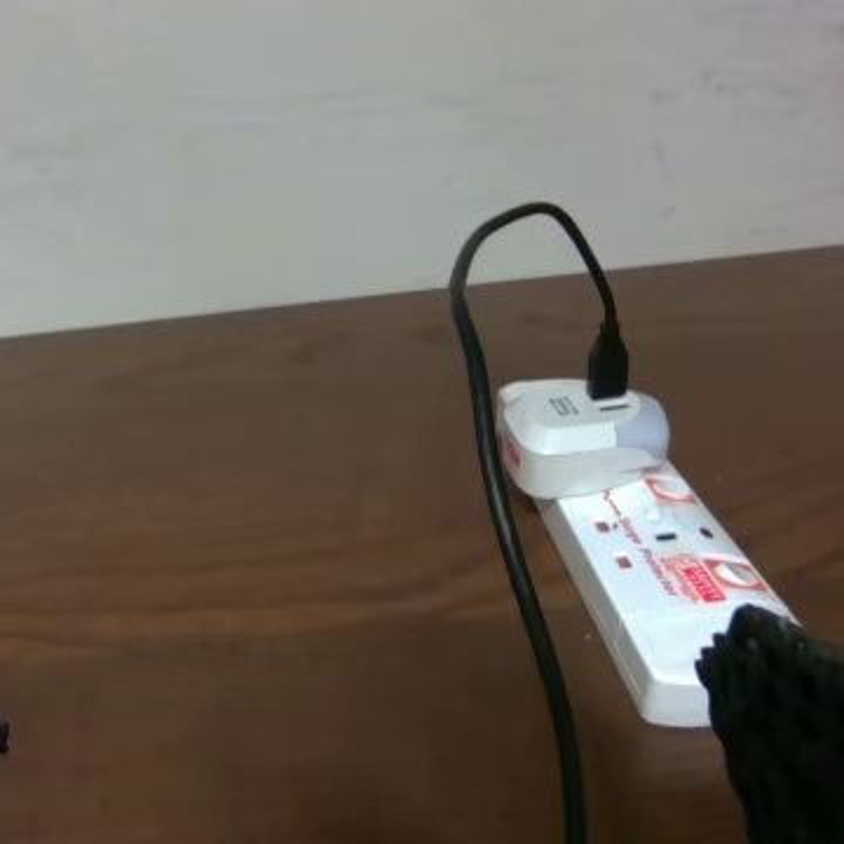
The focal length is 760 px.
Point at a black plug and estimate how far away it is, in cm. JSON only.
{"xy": [608, 352], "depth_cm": 33.1}
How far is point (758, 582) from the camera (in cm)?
29.0
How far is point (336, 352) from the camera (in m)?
0.542
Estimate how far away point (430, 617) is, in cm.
32.1
